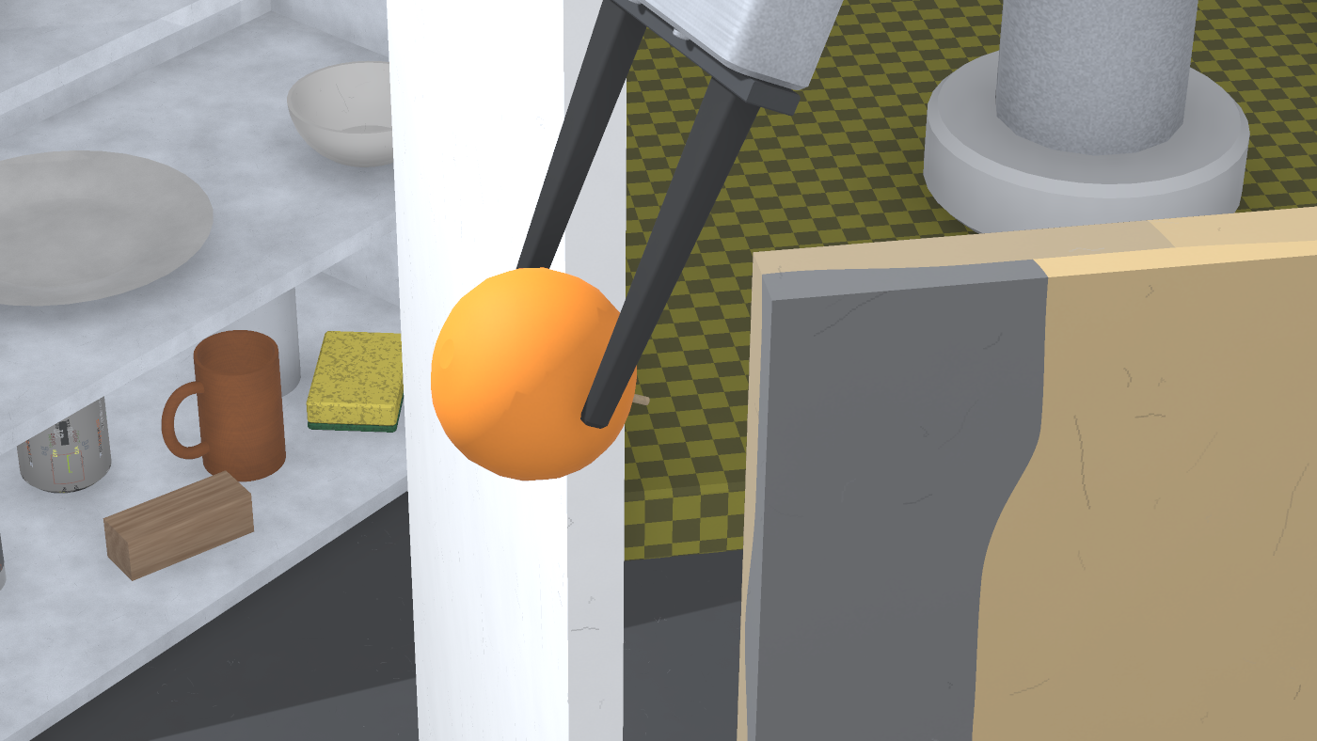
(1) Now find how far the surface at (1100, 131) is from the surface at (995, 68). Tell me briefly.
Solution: About 82 mm.
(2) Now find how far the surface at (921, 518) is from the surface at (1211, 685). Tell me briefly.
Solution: About 94 mm.
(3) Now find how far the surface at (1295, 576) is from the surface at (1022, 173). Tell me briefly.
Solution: About 485 mm.
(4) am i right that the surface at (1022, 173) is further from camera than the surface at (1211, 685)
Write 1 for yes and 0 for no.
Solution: 1
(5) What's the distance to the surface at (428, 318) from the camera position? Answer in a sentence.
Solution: That's 1559 mm.
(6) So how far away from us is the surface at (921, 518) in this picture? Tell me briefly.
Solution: About 653 mm.
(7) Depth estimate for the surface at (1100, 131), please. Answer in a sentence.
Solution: That's 1156 mm.
